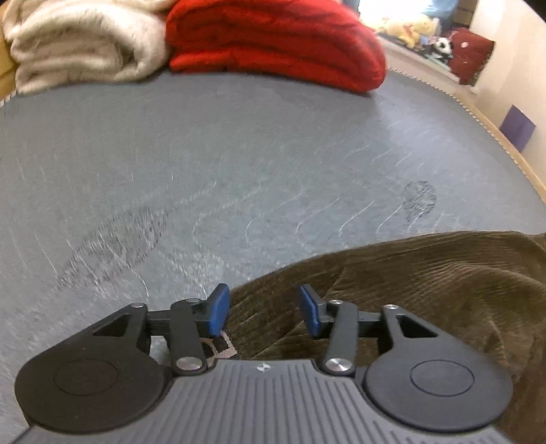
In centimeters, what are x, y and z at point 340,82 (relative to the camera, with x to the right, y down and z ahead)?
(20.7, -40.2, 59.9)

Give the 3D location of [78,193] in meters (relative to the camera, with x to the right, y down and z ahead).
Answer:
(-0.239, -0.049, 0.271)

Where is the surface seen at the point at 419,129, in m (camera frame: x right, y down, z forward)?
(0.424, -0.277, 0.576)

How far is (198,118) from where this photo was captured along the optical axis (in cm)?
40.8

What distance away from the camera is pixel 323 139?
1.401 ft

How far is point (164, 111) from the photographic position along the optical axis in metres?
0.41

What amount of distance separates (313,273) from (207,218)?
131mm

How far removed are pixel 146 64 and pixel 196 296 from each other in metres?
0.54

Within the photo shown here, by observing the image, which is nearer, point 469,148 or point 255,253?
point 255,253

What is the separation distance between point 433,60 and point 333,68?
3.794 ft

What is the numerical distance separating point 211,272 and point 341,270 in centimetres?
12.4

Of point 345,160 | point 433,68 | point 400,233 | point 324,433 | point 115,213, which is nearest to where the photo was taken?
point 324,433

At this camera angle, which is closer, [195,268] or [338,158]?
[195,268]

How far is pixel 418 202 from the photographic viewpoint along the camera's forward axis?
375 mm

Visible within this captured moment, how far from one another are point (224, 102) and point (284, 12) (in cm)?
27.1

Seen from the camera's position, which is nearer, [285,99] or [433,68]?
[285,99]

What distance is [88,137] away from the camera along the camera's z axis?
0.34 meters

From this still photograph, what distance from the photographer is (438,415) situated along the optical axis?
0.04 metres

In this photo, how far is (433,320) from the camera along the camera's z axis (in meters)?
0.22

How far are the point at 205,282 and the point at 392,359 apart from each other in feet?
0.66

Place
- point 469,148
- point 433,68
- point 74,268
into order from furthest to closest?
point 433,68
point 469,148
point 74,268

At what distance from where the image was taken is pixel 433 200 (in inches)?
15.37

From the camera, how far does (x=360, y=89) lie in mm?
612
